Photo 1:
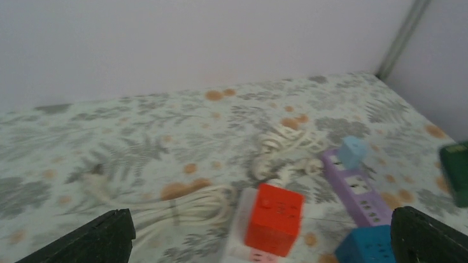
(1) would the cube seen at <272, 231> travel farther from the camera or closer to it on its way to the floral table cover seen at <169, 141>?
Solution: Farther
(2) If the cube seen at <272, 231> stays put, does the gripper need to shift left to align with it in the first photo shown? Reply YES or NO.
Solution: NO
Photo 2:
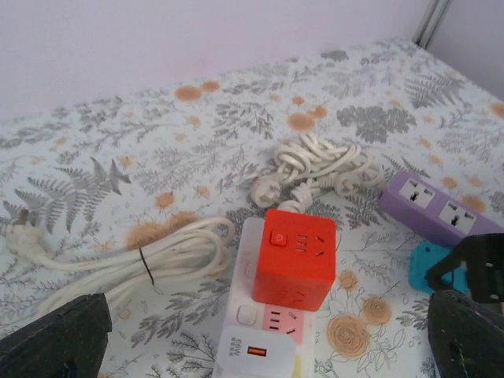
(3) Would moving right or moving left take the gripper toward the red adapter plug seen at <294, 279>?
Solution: Right
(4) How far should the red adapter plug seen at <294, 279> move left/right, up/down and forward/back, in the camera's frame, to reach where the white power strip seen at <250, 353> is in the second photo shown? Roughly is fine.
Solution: Left by 3 cm, down by 4 cm and back by 3 cm
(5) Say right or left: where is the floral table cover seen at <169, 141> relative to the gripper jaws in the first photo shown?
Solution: Left
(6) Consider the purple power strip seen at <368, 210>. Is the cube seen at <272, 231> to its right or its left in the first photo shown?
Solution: Left
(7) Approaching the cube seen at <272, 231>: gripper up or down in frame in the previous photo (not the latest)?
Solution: Down
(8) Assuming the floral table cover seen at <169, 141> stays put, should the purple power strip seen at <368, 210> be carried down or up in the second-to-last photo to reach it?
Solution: Up
